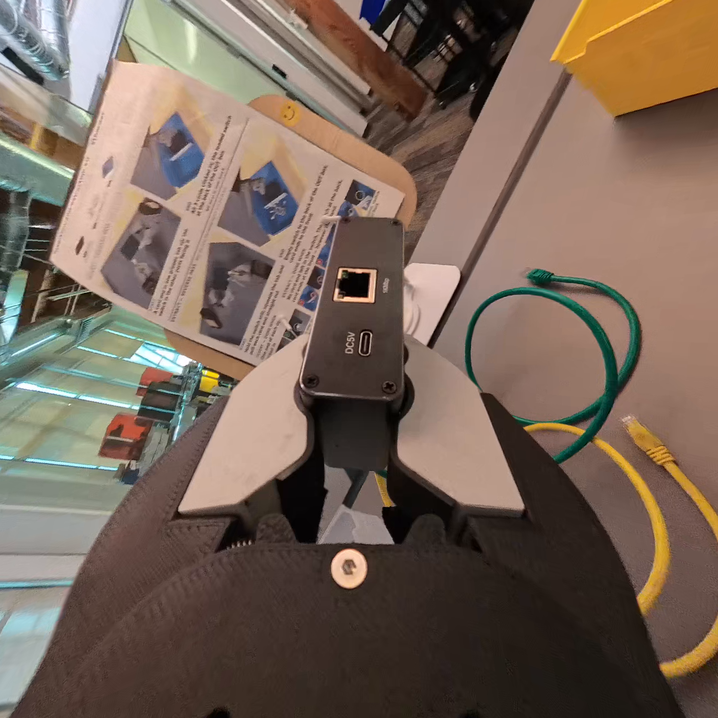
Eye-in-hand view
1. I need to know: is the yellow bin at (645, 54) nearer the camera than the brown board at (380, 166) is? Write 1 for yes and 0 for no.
1
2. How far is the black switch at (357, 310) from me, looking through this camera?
9.5 cm
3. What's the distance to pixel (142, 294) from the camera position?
38.0 cm
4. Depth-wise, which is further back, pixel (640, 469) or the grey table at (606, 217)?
The grey table at (606, 217)
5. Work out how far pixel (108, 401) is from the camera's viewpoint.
468.2 cm
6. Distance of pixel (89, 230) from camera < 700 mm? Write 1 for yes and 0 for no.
1
